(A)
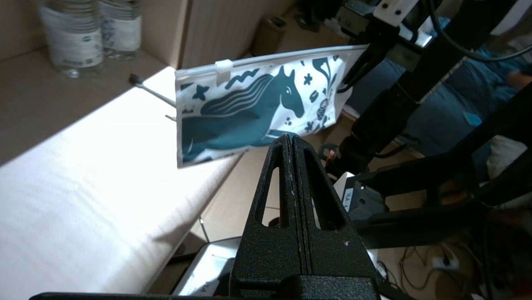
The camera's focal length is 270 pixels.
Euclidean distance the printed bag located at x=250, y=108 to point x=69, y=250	24.2 centimetres
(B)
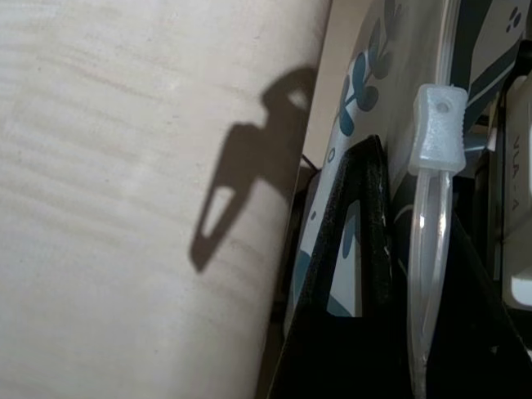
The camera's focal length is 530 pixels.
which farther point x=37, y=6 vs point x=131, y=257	point x=37, y=6
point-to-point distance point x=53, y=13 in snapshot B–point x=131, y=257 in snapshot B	13.4 centimetres
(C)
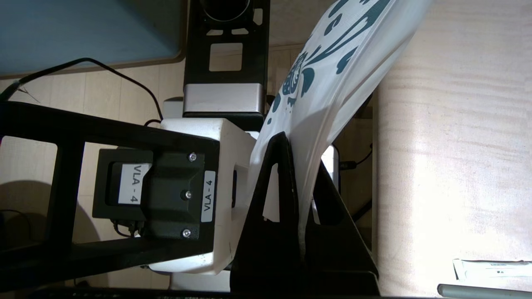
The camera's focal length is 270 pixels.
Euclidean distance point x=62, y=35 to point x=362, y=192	129.4 centimetres
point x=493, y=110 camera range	27.1 centimetres
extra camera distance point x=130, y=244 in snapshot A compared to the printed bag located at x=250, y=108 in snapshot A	7.2 centimetres
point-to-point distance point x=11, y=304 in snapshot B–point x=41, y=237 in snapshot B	2.9 centimetres
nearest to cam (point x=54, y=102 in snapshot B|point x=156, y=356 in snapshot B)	point x=156, y=356 in snapshot B
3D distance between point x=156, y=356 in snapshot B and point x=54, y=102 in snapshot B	12.6 centimetres
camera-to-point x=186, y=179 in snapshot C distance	21.0 centimetres
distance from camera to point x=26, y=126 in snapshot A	34.9 centimetres
